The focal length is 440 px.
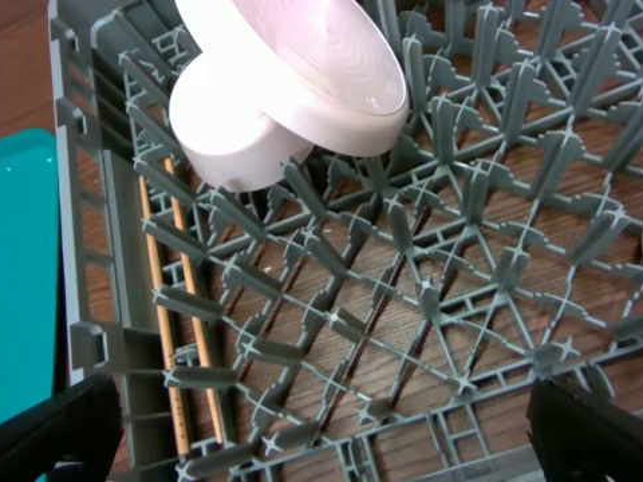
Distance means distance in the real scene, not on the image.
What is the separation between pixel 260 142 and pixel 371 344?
16.3 cm

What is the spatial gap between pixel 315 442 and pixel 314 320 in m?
0.084

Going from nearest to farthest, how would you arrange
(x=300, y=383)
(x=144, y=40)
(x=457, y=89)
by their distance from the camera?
(x=300, y=383)
(x=457, y=89)
(x=144, y=40)

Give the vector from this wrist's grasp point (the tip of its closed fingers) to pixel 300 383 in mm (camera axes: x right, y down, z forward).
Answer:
(-16, 71, 226)

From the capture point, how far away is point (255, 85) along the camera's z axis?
0.743 ft

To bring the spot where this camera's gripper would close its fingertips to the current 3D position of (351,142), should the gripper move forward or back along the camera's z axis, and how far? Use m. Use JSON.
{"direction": "forward", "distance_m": 0.163}

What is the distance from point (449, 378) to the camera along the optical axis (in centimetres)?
28.5

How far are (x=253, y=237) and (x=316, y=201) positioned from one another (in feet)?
0.199

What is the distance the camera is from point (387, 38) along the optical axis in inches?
13.51

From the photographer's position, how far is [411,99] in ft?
1.137

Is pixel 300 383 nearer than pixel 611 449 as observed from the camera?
No

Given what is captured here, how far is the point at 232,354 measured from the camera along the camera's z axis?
13.41 inches

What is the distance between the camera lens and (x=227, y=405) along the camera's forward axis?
32.4 cm

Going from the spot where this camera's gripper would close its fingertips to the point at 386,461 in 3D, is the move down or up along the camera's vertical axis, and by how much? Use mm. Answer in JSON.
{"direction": "down", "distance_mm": 112}

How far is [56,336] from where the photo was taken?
0.388 m

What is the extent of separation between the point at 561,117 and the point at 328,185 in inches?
7.29

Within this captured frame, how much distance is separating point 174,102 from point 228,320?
6.69 inches

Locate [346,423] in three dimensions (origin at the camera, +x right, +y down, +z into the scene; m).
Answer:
(0.017, 0.127, 0.302)

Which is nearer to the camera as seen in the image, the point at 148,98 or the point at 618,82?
the point at 618,82

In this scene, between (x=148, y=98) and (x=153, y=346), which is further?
(x=148, y=98)

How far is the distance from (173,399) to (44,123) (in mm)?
368

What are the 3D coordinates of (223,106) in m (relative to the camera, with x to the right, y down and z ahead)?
(-0.069, -0.095, 0.307)

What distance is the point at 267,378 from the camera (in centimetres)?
32.9

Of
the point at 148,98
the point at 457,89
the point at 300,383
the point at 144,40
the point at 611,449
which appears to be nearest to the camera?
the point at 611,449

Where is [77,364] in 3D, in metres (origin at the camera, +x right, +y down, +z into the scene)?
(-0.152, 0.077, 0.270)

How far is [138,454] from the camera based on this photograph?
0.938 feet

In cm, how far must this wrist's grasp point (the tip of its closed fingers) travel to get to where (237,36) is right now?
19.3
